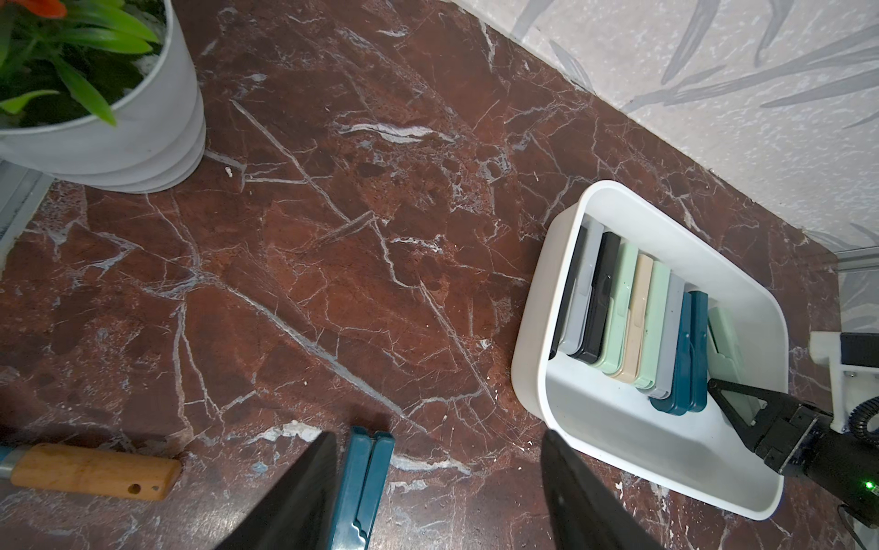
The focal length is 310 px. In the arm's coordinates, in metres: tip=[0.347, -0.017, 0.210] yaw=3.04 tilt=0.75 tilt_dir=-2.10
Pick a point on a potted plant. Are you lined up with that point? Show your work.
Potted plant: pixel (102, 109)
Spot straight below the gripper: (358, 378)
Gap right in the image ≈ -0.136 m
Gap up in the image ≈ 0.128 m
Image right, in the arm's axes = (cos(yaw), sin(yaw)) = (cos(3.04), sin(3.04)) = (-0.995, 0.101)
Image up, in the arm's axes = (-sin(yaw), cos(yaw)) = (-0.101, -0.995)
Move = gap right × image right + gap up × image up = -0.136 × (-0.995, 0.101) + 0.128 × (-0.101, -0.995) = (0.122, -0.141) m
Goal = tip + move = (0.347, -0.017) + (0.122, -0.141) = (0.469, -0.158) m
Length of the move = √(0.122² + (-0.141)²) = 0.186 m
Lined up (within 0.02 m)? 0.186 ≥ 0.02, so no
